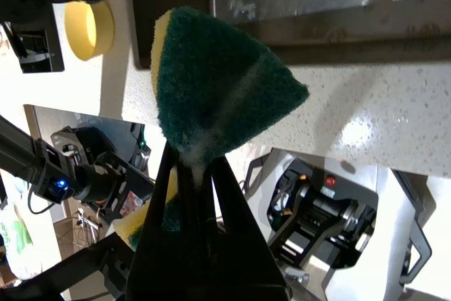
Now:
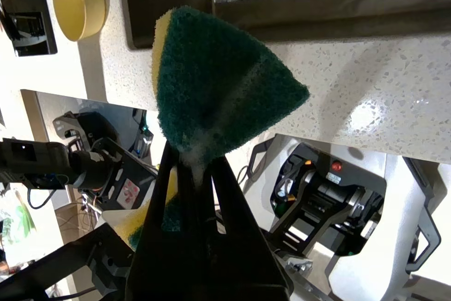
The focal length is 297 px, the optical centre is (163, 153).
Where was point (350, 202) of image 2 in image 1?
[344, 215]
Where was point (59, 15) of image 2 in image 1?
[69, 36]
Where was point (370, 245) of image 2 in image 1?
[364, 258]
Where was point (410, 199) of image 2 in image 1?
[401, 212]
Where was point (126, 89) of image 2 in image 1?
[132, 105]
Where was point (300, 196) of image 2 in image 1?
[296, 210]
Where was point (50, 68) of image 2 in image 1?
[57, 85]
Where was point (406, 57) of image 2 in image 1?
[387, 81]
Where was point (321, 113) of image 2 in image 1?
[315, 129]
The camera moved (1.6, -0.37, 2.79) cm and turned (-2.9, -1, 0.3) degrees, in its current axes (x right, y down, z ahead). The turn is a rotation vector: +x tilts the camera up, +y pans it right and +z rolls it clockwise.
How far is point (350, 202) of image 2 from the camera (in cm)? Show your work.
Match in image 1: (344, 215)
Lens distortion: small
With the camera's turn undone = (344, 215) rotated by (2.9, 1, -0.3) degrees = (350, 199)
Parallax in y = 199 - 202 = -3 px, too small to triangulate
Depth ≈ 95.3 cm
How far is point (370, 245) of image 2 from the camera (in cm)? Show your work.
Match in image 1: (364, 258)
Lens distortion: small
With the camera's turn undone = (364, 258) rotated by (2.9, 1, -0.3) degrees = (369, 241)
Parallax in y = 241 - 245 = -4 px, too small to triangulate
Depth ≈ 89.7 cm
